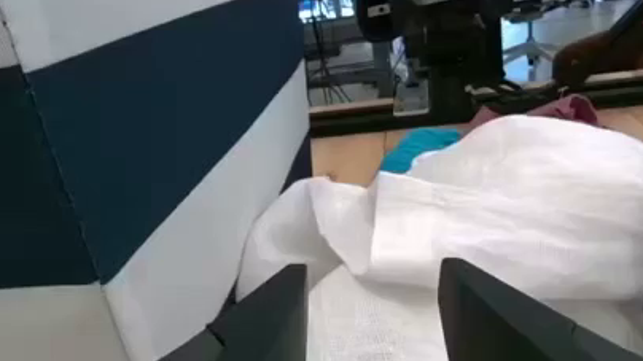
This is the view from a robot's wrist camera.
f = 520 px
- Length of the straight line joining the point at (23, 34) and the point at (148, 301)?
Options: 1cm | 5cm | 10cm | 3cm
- 10cm
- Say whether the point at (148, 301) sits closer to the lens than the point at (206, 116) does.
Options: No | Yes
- Yes
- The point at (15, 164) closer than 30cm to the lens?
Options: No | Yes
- Yes
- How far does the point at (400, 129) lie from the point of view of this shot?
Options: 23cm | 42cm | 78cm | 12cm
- 78cm
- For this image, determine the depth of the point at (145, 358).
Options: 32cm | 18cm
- 18cm
